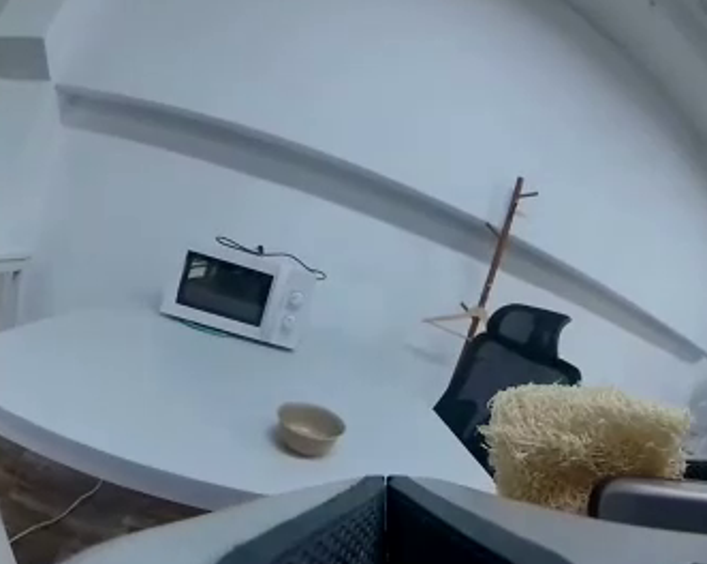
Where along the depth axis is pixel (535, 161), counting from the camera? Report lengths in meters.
1.408 meters.
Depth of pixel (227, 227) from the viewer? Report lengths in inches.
53.3 inches.
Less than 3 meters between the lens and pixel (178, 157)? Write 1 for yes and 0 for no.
1
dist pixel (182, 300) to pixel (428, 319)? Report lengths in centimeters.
103.4 centimeters.
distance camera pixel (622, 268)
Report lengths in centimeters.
155.3 centimeters.
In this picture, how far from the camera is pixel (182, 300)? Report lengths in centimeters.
89.9 centimeters.
